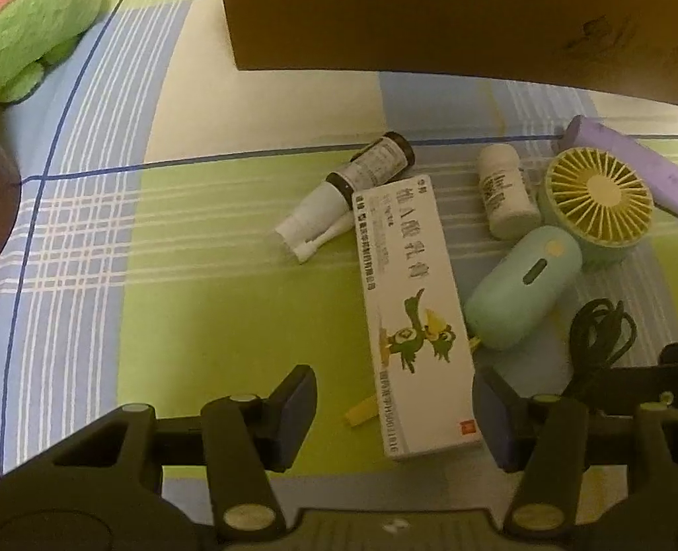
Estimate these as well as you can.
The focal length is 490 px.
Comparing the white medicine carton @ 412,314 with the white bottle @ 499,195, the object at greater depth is the white bottle.
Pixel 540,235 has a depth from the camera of 21.7 cm.
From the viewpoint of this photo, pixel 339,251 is 24.8 cm away.
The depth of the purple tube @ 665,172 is 24.8 cm.
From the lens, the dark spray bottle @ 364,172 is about 24.4 cm away.
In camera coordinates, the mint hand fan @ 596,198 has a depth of 22.1 cm.
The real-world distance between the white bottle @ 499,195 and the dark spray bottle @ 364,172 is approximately 6.9 cm.
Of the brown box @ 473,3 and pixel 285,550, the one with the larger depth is the brown box @ 473,3.
